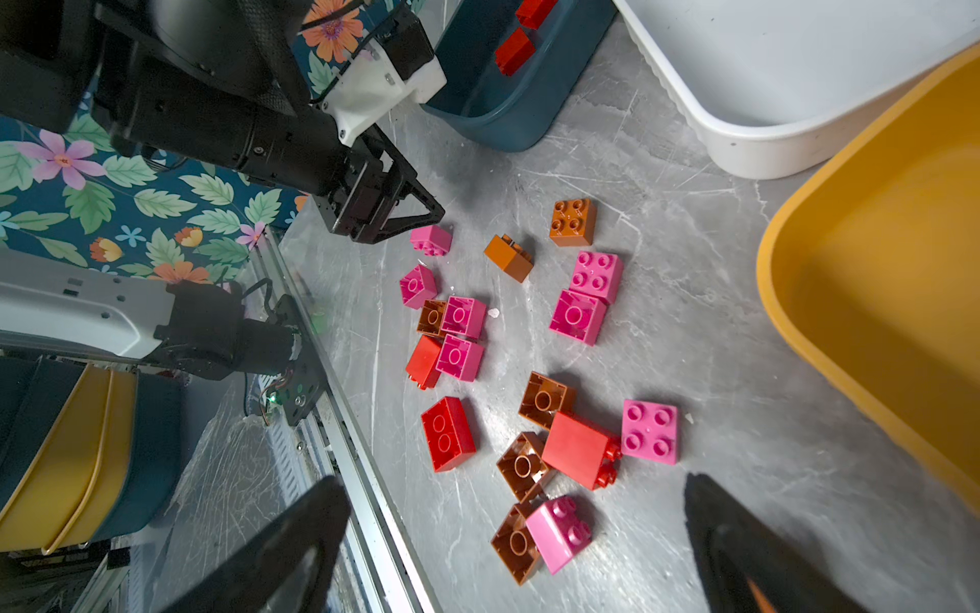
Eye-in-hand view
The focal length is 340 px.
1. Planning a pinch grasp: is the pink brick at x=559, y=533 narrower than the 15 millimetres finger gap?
no
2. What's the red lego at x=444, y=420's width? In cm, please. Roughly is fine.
about 4 centimetres
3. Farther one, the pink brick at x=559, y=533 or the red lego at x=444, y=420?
the red lego
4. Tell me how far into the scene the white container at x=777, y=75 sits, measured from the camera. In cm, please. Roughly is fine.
about 25 centimetres
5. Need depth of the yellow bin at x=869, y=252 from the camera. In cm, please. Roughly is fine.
about 19 centimetres
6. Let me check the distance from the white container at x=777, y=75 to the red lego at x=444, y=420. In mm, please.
about 351 millimetres
